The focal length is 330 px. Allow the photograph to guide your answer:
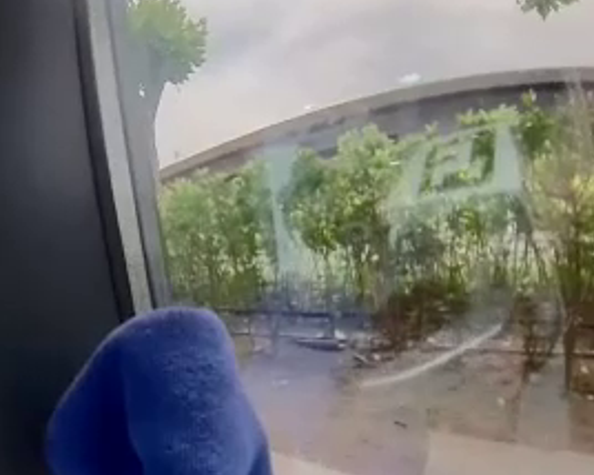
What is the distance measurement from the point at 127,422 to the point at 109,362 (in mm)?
20

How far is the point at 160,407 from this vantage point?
80mm

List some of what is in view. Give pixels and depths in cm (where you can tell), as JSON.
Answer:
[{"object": "blue cloth", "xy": [169, 433], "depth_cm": 7.6}, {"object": "window glass", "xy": [490, 211]}]

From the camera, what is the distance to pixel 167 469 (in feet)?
0.232

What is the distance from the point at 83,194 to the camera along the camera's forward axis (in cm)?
14.4

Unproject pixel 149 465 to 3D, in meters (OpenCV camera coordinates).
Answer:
(-0.039, 0.063, 0.072)

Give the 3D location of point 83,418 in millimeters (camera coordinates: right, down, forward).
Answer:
(-68, 56, 81)

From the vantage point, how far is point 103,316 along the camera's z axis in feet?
0.474

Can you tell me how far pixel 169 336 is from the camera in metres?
0.093

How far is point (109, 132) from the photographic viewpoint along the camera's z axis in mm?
156

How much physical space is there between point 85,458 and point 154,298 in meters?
0.095

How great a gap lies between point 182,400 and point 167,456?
0.055ft

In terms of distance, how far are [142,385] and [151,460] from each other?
23 mm

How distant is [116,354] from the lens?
0.088 meters

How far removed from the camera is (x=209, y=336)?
98 millimetres
